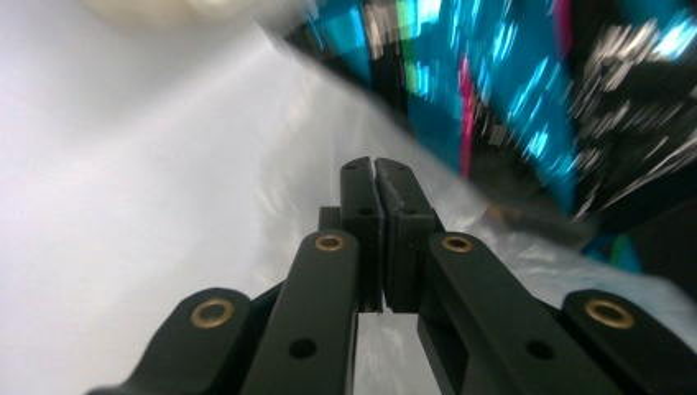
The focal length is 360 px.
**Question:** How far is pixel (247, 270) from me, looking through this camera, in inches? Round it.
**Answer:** ~6 in.

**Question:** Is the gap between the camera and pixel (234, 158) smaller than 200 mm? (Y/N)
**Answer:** Y.

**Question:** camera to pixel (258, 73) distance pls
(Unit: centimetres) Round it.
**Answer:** ~18 cm.

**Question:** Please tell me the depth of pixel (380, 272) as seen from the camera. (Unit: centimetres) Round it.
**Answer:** ~9 cm.

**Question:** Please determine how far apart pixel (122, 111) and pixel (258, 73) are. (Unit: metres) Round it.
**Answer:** ~0.07 m.

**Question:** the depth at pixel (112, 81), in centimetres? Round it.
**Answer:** ~17 cm.

